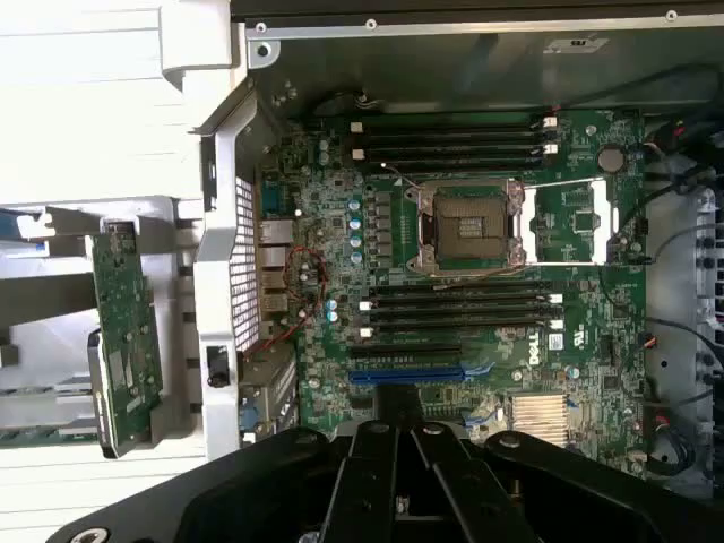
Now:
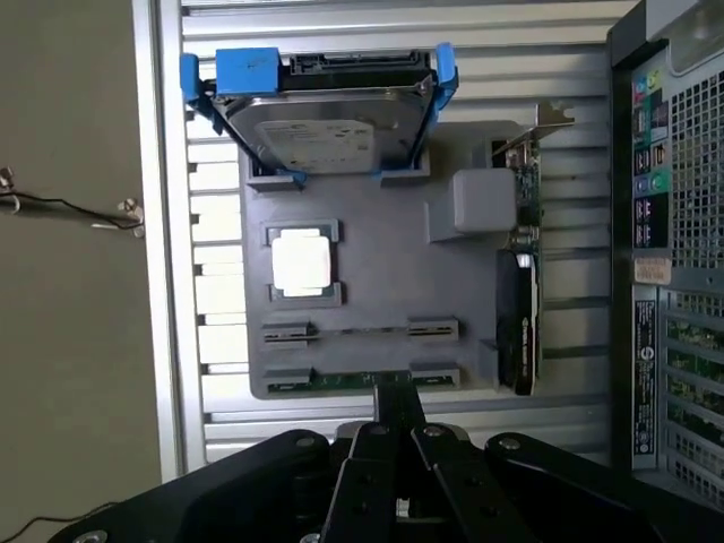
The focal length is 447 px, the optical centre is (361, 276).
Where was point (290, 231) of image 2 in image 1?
out of view
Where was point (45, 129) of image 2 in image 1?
out of view
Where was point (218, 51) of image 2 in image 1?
out of view
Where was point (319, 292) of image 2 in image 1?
out of view
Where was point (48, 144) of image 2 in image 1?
out of view
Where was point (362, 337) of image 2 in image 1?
[32, 395]
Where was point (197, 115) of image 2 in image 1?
out of view
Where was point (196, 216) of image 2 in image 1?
out of view
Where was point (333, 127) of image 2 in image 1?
out of view
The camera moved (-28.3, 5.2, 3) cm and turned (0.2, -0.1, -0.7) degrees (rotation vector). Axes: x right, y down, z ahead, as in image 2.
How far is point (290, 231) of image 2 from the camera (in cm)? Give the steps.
Same point in image 1: out of view, so can't triangulate
Depth: about 33.0 cm
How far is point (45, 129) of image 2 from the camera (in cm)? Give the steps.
Same point in image 1: out of view, so can't triangulate
Depth: about 123.2 cm
